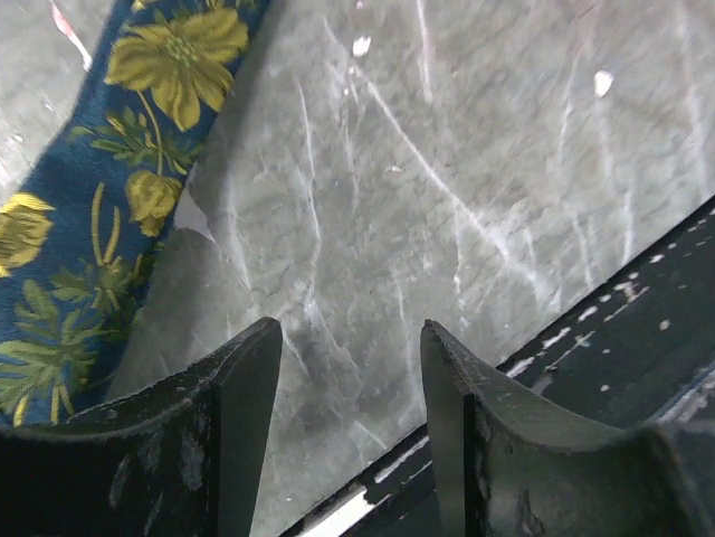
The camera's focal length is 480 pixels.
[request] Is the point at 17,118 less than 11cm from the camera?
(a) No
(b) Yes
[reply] a
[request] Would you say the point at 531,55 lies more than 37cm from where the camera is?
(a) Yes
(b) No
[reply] b
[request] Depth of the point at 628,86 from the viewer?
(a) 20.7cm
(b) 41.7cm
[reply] a
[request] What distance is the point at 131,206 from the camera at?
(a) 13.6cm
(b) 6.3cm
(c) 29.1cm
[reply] a
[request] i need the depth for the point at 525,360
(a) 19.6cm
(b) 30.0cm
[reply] a
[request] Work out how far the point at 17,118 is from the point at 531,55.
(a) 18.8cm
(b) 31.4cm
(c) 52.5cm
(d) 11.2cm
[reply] a
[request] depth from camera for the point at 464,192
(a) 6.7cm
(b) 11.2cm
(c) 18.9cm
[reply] c
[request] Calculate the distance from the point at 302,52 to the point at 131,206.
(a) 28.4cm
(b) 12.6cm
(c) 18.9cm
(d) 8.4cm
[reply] d
